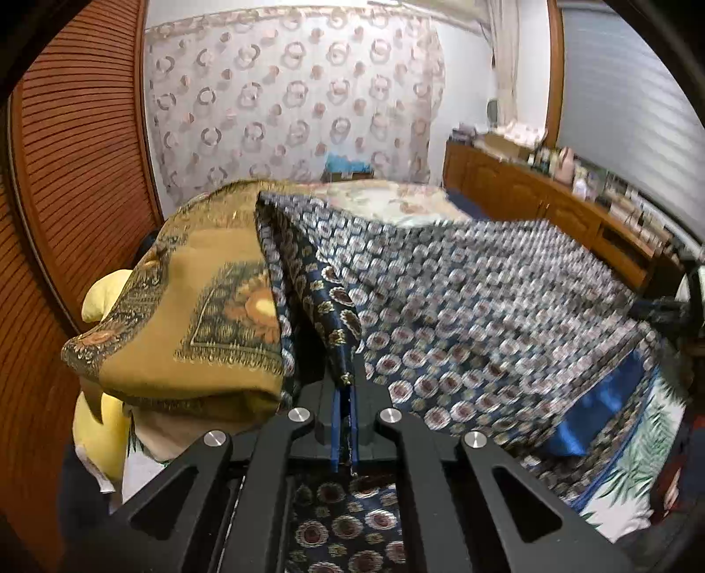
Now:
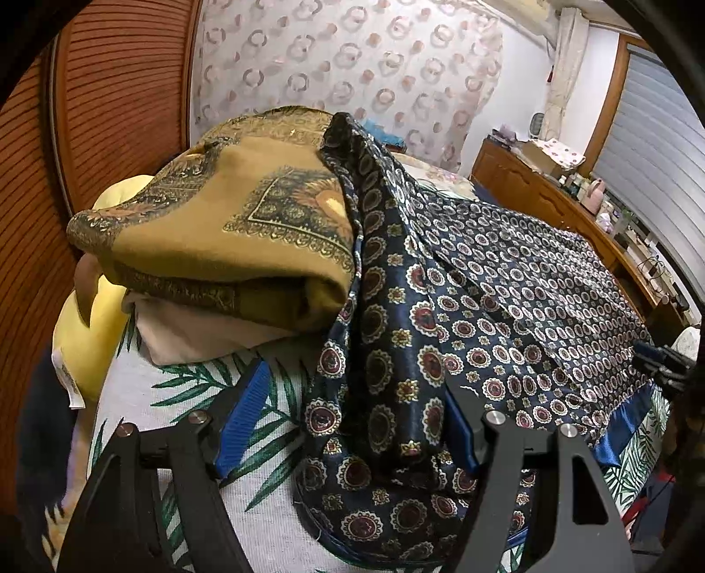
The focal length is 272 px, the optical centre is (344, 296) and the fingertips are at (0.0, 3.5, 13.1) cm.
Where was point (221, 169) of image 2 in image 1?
[172, 279]
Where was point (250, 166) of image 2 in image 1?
[194, 274]
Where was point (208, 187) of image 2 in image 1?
[164, 301]
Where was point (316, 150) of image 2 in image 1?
[256, 232]
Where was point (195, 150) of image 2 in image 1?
[151, 257]
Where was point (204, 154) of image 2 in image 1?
[158, 261]
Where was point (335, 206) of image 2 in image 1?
[264, 307]
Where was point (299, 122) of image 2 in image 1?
[241, 199]
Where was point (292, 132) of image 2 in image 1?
[234, 214]
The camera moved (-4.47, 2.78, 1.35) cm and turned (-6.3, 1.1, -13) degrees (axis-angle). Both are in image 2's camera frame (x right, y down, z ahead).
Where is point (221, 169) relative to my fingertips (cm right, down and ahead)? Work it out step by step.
In image 1: (172, 279)
Lens distortion: too large to triangulate
Estimated depth ≈ 17.3 cm
Right of the camera ≈ -9.2 cm
Down from the camera ≈ -9.6 cm
From the fingertips = (right, down, depth) - fingertips = (-9.2, -9.6, 17.3) - (0.0, 3.5, 13.1) = (-9.2, -13.1, 4.2) cm
Is that point where the fingertips would close? no
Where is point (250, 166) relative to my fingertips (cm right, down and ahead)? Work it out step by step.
In image 1: (194, 274)
Lens distortion: too large to triangulate
Estimated depth ≈ 16.8 cm
Right of the camera ≈ -6.6 cm
Down from the camera ≈ -9.2 cm
From the fingertips = (right, down, depth) - fingertips = (-6.6, -9.2, 16.8) - (0.0, 3.5, 13.1) = (-6.6, -12.7, 3.7) cm
Is that point where the fingertips would close? no
